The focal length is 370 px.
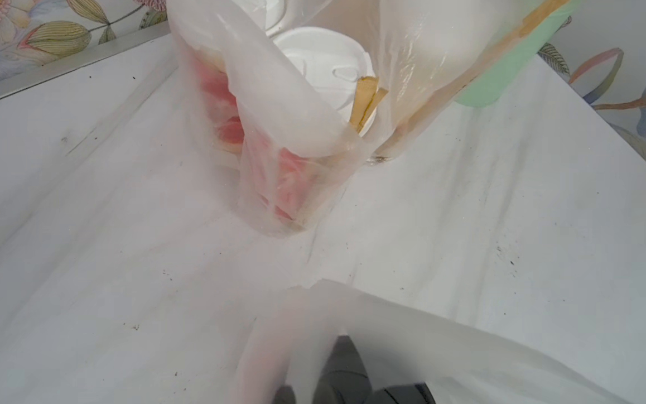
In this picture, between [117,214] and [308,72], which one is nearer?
[308,72]

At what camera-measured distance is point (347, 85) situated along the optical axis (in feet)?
0.760

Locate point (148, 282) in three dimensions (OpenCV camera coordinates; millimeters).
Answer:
(-162, 69, 340)

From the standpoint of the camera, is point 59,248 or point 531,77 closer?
point 59,248

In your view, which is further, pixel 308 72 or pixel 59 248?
pixel 59 248

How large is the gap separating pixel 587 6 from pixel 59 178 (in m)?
0.694

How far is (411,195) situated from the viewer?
42.6 cm

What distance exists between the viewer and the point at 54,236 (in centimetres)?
33.9

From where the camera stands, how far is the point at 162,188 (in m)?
0.376

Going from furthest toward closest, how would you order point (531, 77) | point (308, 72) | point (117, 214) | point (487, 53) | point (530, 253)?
point (531, 77)
point (530, 253)
point (117, 214)
point (487, 53)
point (308, 72)

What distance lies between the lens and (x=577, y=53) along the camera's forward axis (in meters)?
0.572

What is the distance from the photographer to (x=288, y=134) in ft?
0.710

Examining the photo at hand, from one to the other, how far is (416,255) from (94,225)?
1.054 ft

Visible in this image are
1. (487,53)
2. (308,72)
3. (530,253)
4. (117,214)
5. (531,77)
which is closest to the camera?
(308,72)

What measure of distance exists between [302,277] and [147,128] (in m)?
0.225

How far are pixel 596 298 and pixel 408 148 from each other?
24.9 cm

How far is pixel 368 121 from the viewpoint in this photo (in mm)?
211

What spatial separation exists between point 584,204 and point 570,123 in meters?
0.110

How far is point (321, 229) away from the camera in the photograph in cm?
38.9

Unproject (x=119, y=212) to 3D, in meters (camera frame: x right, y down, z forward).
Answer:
(-0.201, 0.009, 0.359)

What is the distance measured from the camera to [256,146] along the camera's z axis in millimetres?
261

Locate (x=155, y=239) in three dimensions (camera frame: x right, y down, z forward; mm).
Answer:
(-162, 34, 356)

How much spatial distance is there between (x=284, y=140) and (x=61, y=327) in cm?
25.7
